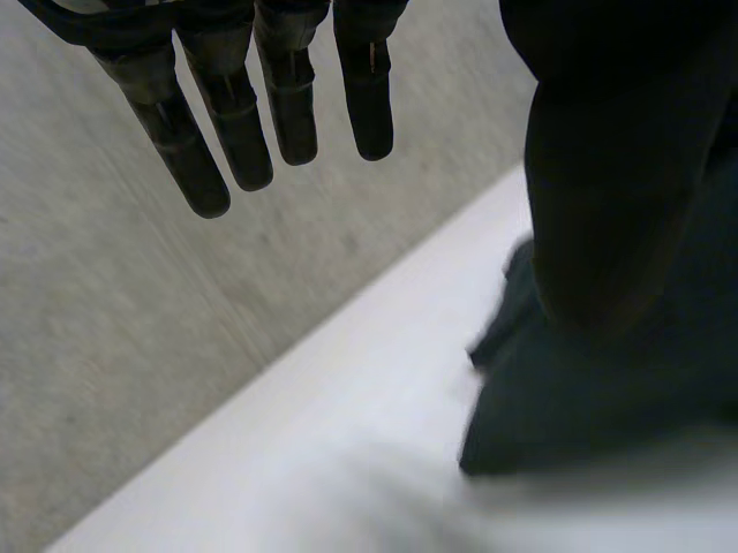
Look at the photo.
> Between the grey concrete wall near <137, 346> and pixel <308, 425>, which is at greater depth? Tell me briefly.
That would be the grey concrete wall near <137, 346>.
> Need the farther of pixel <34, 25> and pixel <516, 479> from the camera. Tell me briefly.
My answer is pixel <34, 25>.
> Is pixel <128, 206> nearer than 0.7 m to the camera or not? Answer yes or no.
Yes
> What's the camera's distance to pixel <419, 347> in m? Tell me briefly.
Pixel <419, 347> sits about 0.427 m away.
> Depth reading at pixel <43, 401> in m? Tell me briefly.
About 0.490 m from the camera.
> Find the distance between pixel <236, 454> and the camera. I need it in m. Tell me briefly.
Pixel <236, 454> sits about 0.437 m away.
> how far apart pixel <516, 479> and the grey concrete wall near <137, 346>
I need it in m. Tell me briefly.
Around 0.467 m.
